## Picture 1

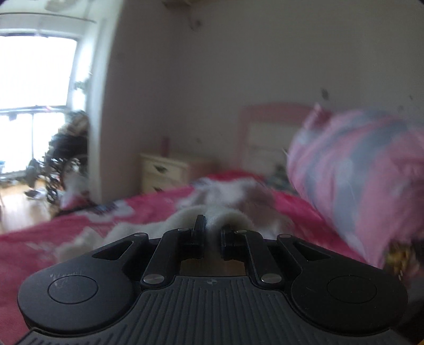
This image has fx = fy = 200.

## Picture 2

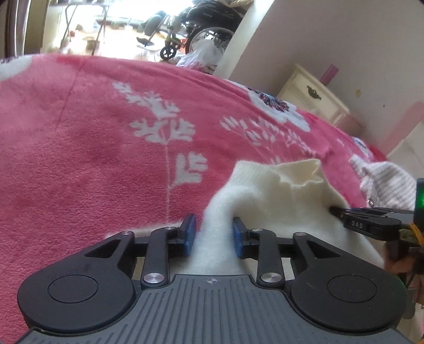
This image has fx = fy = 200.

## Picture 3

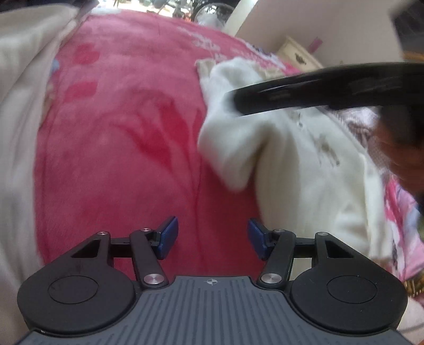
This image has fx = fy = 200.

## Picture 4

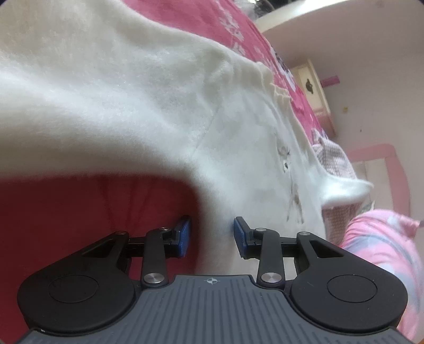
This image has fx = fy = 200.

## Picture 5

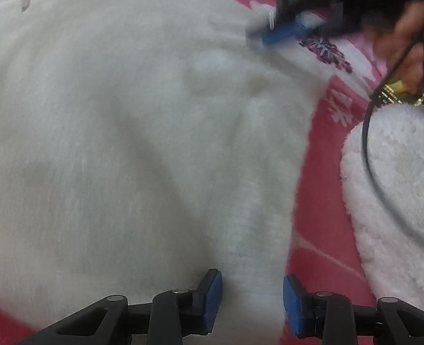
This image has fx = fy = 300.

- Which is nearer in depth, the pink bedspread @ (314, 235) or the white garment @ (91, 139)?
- The white garment
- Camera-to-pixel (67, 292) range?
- About 0.119m
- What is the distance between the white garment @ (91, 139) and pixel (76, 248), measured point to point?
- About 0.066m
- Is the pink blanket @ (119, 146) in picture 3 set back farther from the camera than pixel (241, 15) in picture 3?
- No
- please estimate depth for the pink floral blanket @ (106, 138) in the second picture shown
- About 0.175m
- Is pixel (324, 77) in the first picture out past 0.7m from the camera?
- Yes
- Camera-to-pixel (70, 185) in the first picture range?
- About 1.507m
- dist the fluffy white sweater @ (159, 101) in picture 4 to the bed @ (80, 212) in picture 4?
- About 0.105m
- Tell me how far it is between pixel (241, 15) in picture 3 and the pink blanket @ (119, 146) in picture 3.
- About 1.759m
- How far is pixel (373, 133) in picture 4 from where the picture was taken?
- About 1.215m
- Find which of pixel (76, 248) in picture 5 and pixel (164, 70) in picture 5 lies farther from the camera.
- Pixel (164, 70) in picture 5
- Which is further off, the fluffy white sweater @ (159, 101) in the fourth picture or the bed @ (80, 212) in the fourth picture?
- The fluffy white sweater
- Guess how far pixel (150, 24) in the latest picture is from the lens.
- About 0.263m
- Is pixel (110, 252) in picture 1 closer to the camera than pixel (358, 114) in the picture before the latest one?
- Yes
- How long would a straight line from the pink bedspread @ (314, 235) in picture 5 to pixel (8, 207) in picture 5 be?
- About 0.198m
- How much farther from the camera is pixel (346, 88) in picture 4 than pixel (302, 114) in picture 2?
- 0.923m
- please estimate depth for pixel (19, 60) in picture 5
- About 0.182m
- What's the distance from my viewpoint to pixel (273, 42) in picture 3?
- About 1.420m
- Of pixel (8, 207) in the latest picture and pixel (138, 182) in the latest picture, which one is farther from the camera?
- Pixel (138, 182) in the latest picture
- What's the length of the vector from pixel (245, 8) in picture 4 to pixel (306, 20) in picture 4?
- About 0.545m
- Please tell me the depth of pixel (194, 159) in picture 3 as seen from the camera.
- About 0.215m
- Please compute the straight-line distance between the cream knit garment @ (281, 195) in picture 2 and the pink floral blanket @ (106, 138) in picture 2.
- About 0.189m
